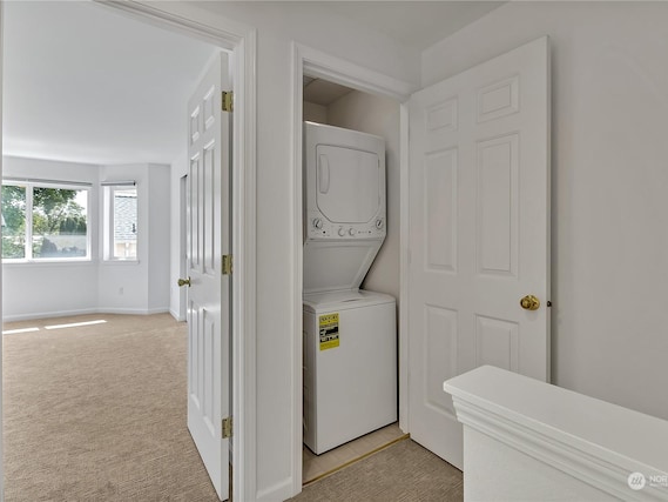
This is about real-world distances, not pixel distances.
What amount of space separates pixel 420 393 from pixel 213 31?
2117mm

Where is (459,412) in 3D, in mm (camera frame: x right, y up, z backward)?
(291, -372, -816)

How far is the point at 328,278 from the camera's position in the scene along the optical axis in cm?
236

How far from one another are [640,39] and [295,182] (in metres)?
1.45

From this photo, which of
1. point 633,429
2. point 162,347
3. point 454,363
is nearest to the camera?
point 633,429

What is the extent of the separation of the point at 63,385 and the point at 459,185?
136 inches

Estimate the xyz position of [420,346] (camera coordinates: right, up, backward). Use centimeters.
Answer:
(52, -57, -210)

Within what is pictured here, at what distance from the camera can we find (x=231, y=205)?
1.64 meters

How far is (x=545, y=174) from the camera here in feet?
4.91

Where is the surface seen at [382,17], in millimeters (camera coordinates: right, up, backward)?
(249, 1207, -1826)

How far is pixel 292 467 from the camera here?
1.69m

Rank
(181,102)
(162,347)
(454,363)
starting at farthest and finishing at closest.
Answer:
(162,347), (181,102), (454,363)

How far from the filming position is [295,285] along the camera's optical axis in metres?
1.70

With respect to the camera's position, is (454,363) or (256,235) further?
(454,363)

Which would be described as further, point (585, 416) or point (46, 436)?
point (46, 436)

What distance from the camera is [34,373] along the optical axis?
3.24 m

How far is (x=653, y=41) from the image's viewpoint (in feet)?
4.16

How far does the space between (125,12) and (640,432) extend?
1.95 meters

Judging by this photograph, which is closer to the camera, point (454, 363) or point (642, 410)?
point (642, 410)

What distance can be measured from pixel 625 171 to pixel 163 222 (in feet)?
19.5

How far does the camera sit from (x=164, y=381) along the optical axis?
3.05 m

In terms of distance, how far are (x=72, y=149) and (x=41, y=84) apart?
2.47 meters

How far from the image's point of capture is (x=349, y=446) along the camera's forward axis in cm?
209
